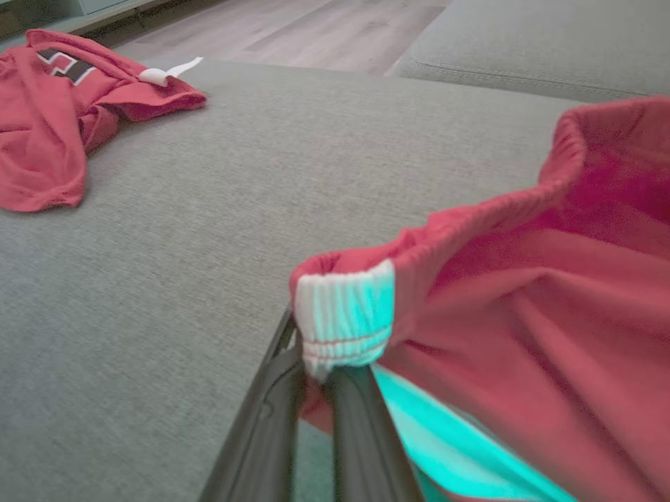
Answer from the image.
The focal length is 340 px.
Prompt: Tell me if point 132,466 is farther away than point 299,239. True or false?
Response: False

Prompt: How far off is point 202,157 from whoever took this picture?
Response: 0.231 m

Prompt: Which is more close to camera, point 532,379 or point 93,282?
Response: Point 532,379

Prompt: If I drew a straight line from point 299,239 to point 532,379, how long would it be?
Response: 0.113 m

